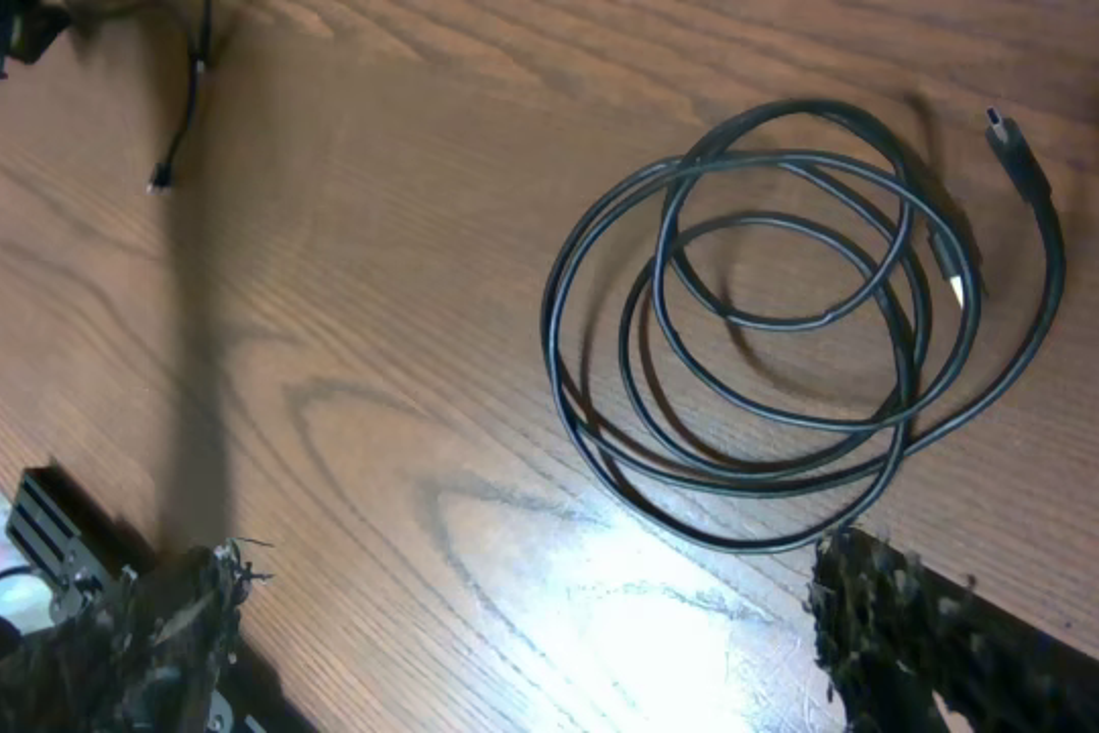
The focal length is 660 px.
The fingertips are 207 mm off the table.
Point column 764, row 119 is 0 mm above the table.
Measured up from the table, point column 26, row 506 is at 21 mm.
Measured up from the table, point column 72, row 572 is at 31 mm.
